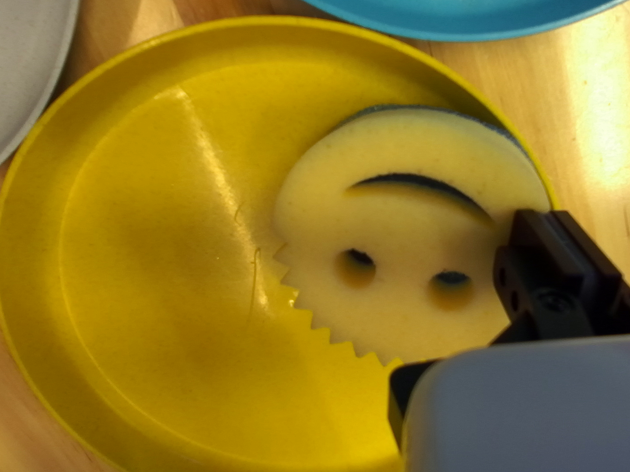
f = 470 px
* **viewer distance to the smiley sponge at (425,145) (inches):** 5.6
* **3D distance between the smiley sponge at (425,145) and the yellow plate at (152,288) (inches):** 6.0
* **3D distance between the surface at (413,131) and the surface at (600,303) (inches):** 2.8
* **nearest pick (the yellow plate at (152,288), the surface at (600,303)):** surface at (600,303)
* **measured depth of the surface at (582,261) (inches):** 4.7
